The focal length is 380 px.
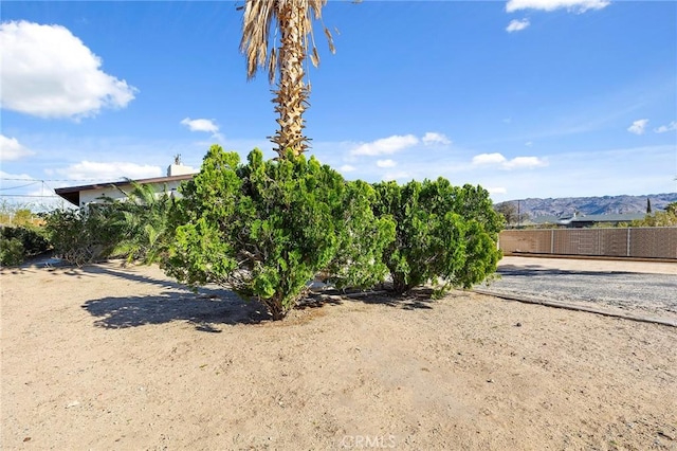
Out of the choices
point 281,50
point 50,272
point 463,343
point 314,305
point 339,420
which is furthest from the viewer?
point 50,272

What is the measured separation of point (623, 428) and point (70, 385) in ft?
15.7

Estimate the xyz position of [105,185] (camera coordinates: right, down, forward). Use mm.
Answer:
(-9443, -1606, 15367)

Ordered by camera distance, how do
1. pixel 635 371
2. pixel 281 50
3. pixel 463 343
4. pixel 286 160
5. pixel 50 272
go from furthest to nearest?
pixel 50 272
pixel 281 50
pixel 286 160
pixel 463 343
pixel 635 371

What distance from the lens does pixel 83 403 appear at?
3.33m

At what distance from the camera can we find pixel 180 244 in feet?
14.8

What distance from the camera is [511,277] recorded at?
10906mm

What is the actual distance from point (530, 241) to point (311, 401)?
19.3 meters

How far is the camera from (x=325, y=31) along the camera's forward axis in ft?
34.8

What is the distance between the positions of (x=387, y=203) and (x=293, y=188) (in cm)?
247

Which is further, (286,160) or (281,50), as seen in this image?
(281,50)

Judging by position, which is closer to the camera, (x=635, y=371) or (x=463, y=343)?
(x=635, y=371)

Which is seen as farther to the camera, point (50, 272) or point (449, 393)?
point (50, 272)

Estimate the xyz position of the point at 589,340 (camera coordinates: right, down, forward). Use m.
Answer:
(3.06, 1.40, 4.62)

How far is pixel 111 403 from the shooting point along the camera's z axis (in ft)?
10.9

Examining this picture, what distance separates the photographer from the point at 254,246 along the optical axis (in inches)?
204

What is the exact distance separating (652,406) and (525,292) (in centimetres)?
512

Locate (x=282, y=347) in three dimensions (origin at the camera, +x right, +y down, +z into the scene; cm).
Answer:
(-66, 145, 451)

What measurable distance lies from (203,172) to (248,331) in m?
2.21

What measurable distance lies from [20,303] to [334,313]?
6465 mm

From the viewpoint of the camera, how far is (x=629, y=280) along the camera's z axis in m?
10.1

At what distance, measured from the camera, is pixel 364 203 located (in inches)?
216

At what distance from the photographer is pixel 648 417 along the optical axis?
2.83m
